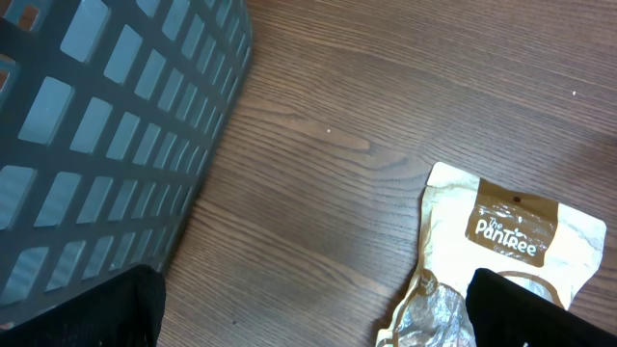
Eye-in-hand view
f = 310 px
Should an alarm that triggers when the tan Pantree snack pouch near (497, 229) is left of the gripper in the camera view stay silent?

Yes.

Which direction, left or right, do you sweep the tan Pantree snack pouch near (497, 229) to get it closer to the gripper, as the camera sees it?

Left.

